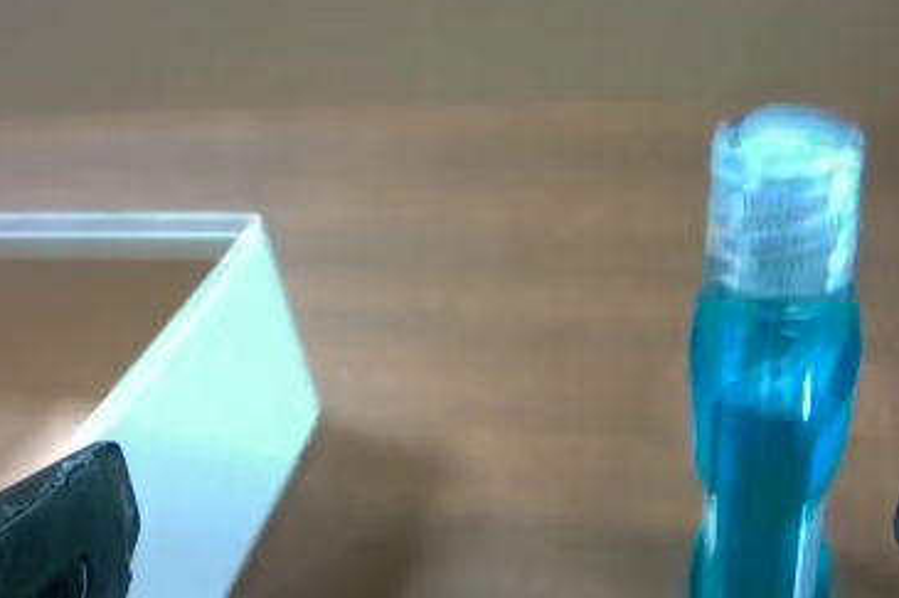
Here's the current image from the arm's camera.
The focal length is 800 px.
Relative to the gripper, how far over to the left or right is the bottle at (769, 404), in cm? Around 4.8 centimetres right.
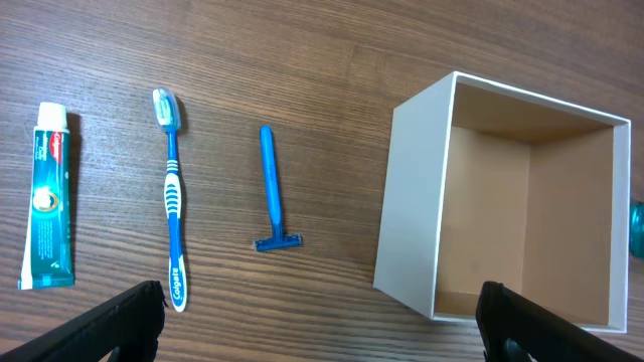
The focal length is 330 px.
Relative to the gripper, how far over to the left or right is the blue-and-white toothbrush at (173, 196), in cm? Around 12.5 centimetres left.
